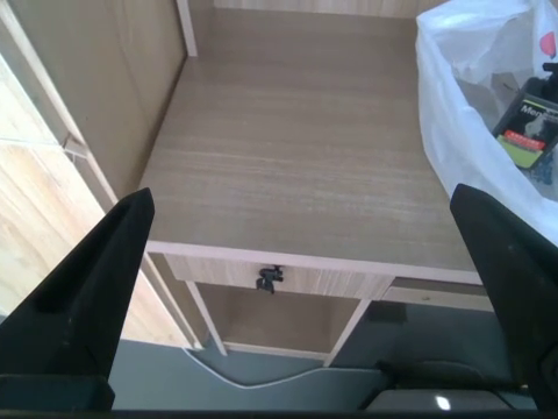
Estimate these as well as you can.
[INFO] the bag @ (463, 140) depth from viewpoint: 39.4 cm.
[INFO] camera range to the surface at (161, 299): 65.2 cm.
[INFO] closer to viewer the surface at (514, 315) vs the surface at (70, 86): The surface at (514, 315).
